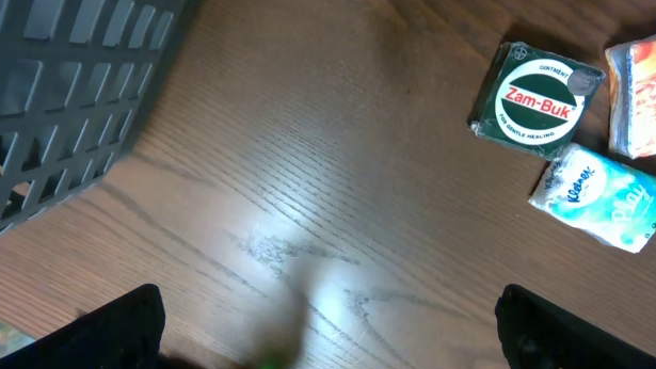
The z-distance from the camera to point (24,269) is 356 mm.
Looking at point (136,194) and point (96,96), the one further back is point (136,194).
Out of point (565,229) and point (120,234), closest to the camera is point (565,229).
Point (388,33) sits 252 mm from the camera.
From the viewpoint of this photo, point (451,342) is 312 mm away.
A string stretched from point (24,269) to point (565,229) would measure 515 mm.
Measured in 3D, the distance from point (120,234) to point (388,33) is 300 mm.
The distance from point (451,342) to point (96,96) is 333 mm.
